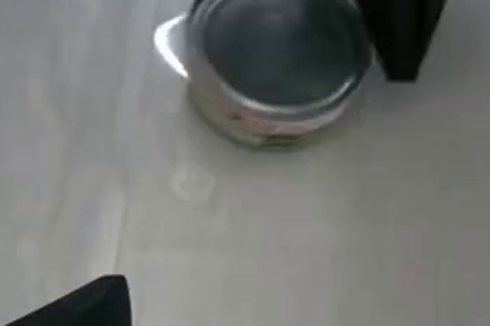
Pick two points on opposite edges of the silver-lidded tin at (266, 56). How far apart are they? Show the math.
Physical span ~ 8.6 cm
Edge pixels: (187, 76), (366, 32)
Apparent span = sqrt((366 - 187)**2 + (76 - 32)**2) = 184 px
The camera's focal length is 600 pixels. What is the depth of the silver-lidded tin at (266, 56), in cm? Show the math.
Distance = focal length * physical span / apparent span = 600 * 8.6 / 184 = 28.0 cm
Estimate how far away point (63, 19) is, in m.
0.294
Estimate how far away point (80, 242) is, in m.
0.254
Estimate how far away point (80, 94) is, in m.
0.280
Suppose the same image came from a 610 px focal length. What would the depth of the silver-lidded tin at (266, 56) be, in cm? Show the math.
Distance = focal length * physical span / apparent span = 610 * 8.6 / 184 = 28.5 cm
